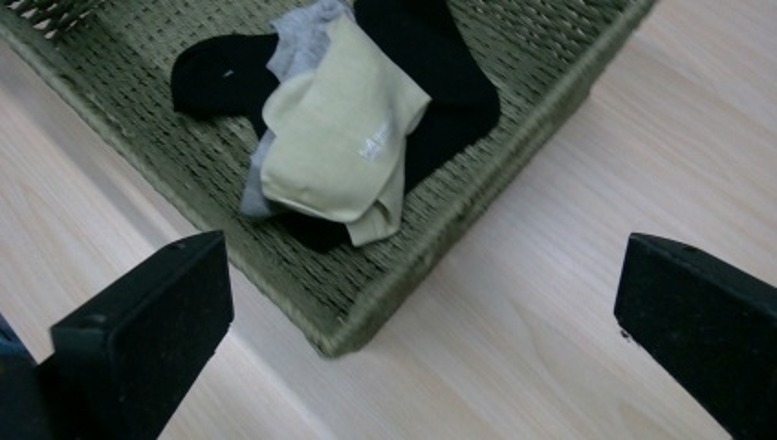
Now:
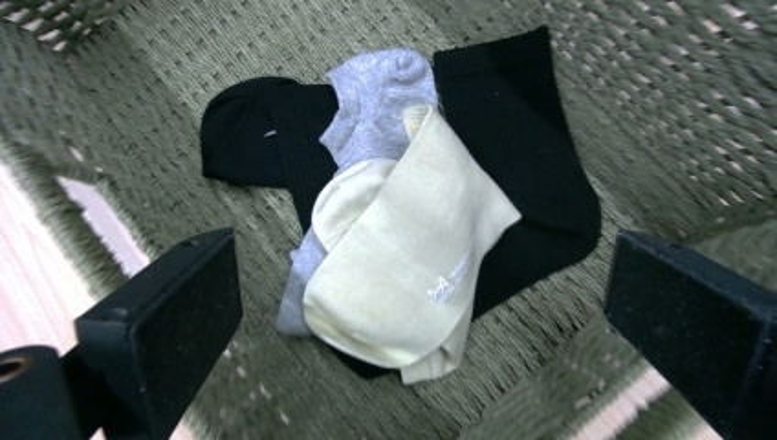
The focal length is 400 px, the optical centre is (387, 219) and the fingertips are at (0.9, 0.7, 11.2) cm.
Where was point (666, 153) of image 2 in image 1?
[540, 46]
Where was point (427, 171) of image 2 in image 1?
[346, 59]
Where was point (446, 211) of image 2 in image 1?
[365, 87]
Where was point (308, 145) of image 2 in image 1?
[259, 75]
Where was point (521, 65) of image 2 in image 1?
[421, 2]
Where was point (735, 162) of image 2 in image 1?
[578, 28]
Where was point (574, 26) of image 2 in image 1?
out of view
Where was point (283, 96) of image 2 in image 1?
[236, 44]
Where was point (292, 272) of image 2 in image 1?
[251, 168]
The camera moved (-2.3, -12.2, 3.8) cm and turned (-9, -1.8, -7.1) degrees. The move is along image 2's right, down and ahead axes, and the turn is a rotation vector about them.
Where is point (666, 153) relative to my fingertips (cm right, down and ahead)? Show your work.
Match in image 1: (540, 46)
Lens distortion: small
Corrected for the turn = (540, 46) rotated by (9, 1.8, 7.1) degrees = (595, -14)
Disparity in y = -14 - 153 = -167 px
Pixels from centre = -14 - 219 = -233 px
Depth = (focal length * move down - pixels from centre * move ahead) / disparity = (400 * (-12.2) - (-233) * 3.8) / (-167) = (-4880 - (-885.4)) / (-167) = -3994.6 / (-167) = 23.9 cm
Right of the camera ~ 16.8 cm
Down from the camera ~ -4.0 cm
Offset = (right, down, depth) - fingertips = (16.8, -4.0, 23.9) - (0.9, 0.7, 11.2) = (15.9, -4.7, 12.7) cm
If I closed now, would that point be between the fingertips? no
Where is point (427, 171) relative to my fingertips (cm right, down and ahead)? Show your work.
Match in image 1: (346, 59)
Lens distortion: small
Corrected for the turn = (346, 59) rotated by (9, 1.8, 7.1) degrees = (382, -22)
Disparity in y = -22 - 171 = -193 px
Pixels from centre = -22 - 219 = -241 px
Depth = (focal length * move down - pixels from centre * move ahead) / disparity = (400 * (-12.2) - (-241) * 3.8) / (-193) = (-4880 - (-915.8)) / (-193) = -3964.2 / (-193) = 20.5 cm
Right of the camera = (x - centre x) * depth / focal length = (427 - 387) * 20.5 / 400 = 2.0 cm
Down from the camera = (y - centre y) * depth / focal length = (171 - 219) * 20.5 / 400 = -2.5 cm
Offset = (right, down, depth) - fingertips = (2.0, -2.5, 20.5) - (0.9, 0.7, 11.2) = (1.1, -3.2, 9.3) cm
If I closed now, would that point be between the fingertips? no
